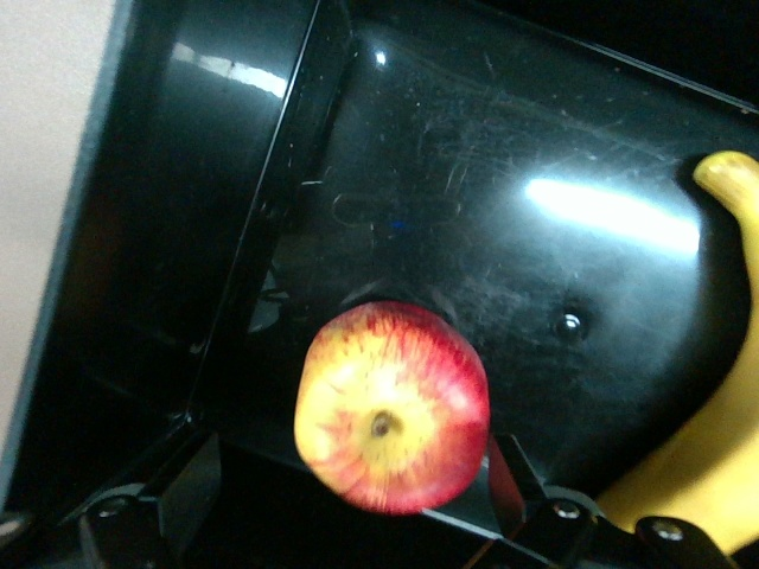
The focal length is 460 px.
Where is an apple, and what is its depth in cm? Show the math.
Pixel: (394, 406)
Edges: (299, 392), (489, 424)
Size in pixels = √((489 - 299)² + (424 - 392)²) = 193 px
Actual size ≈ 6.2 cm
Distance from the camera = focal length · actual size / size in pixels = 460 · 6.2 / 193 = 14.8 cm
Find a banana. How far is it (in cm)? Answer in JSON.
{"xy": [700, 479], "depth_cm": 17.7}
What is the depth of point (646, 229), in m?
0.195
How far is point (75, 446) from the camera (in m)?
0.138
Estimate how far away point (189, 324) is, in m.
0.187
